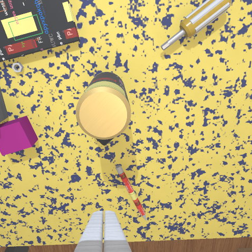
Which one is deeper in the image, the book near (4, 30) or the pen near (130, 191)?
the pen
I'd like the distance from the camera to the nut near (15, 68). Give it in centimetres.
29.9 cm
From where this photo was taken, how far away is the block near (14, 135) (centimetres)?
30.8 cm
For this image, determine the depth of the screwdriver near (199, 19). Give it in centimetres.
27.2 cm
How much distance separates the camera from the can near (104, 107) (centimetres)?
19.3 cm
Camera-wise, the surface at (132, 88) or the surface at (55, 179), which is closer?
the surface at (132, 88)
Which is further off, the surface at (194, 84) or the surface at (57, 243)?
the surface at (57, 243)
